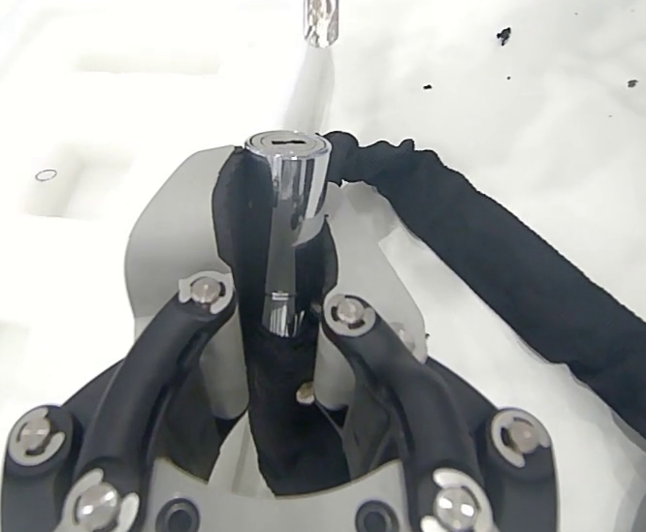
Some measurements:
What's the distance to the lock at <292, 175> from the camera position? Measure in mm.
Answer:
99 millimeters
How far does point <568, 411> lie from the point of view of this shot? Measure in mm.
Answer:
183 millimeters
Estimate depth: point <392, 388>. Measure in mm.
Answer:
80 millimeters
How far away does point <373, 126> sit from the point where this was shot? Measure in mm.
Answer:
251 millimeters
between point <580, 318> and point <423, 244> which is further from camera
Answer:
Point <423, 244>
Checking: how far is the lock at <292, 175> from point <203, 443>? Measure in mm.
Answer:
55 millimeters
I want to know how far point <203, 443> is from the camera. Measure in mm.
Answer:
89 millimeters
